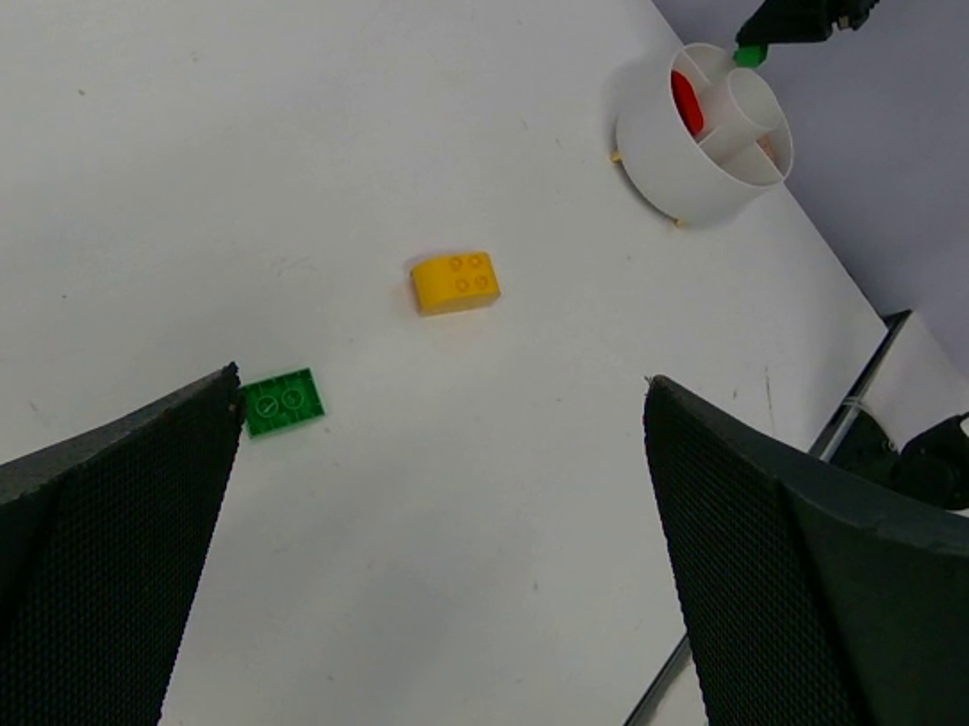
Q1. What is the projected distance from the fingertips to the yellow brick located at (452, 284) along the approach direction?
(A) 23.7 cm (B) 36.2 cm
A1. (A)

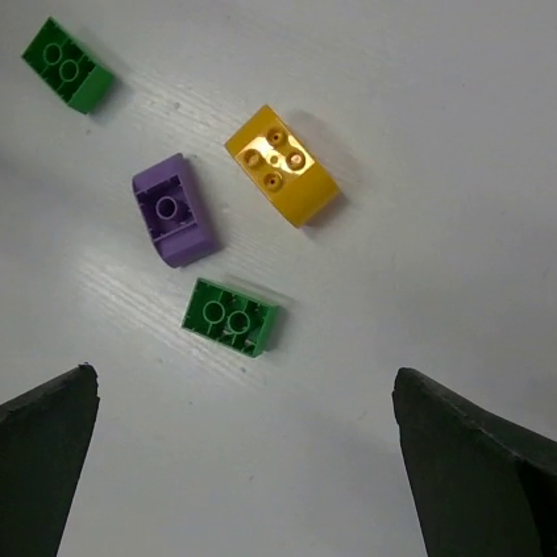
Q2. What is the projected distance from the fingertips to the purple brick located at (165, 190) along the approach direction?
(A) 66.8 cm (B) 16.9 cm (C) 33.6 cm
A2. (B)

